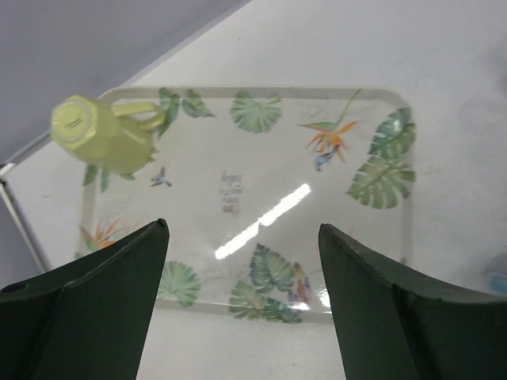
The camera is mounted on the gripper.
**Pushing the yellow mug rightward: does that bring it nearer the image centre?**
yes

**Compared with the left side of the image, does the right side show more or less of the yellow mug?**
less

